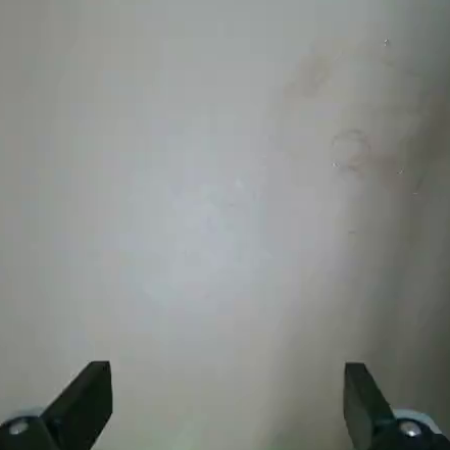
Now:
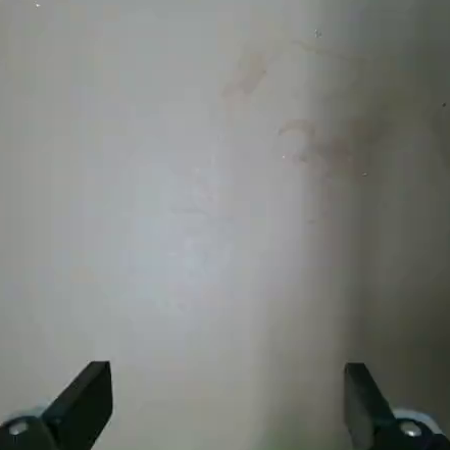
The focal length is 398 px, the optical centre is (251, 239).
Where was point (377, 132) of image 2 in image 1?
[433, 151]
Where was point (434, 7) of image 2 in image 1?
out of view
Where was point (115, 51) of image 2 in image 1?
[183, 38]
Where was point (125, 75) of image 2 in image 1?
[189, 62]
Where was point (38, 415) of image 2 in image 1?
on the gripper
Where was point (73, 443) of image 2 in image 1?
on the gripper
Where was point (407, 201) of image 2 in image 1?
out of view
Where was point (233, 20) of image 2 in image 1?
[304, 21]
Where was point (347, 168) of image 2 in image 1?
[397, 184]
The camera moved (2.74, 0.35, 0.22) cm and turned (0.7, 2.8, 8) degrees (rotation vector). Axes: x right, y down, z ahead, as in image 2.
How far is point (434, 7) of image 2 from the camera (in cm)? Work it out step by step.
Match in image 1: out of view, so can't triangulate
Depth by eye ~ 48.9 cm
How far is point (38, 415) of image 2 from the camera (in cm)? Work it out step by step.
Match in image 1: it moves with the camera, so can't triangulate
Depth by eye ~ 10.5 cm
